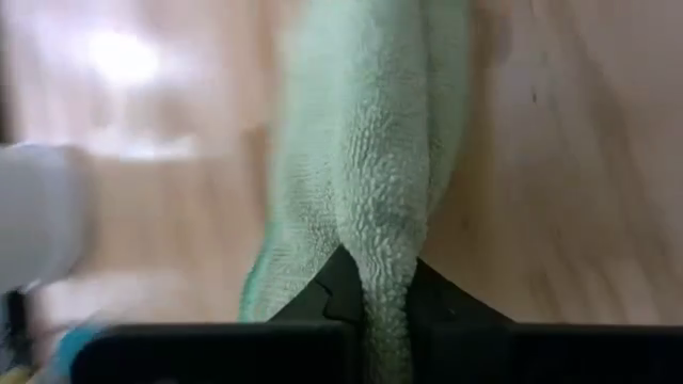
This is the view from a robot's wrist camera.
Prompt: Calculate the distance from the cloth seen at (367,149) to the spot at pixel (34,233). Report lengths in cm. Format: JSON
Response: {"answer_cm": 30.5}

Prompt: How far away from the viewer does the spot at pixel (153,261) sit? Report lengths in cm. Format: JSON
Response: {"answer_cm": 26.5}

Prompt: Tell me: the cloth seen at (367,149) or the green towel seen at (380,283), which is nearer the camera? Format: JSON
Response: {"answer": "green towel"}

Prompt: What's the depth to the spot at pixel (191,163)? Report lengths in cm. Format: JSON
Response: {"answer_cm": 24.2}

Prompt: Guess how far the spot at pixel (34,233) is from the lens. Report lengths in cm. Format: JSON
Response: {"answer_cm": 27.0}

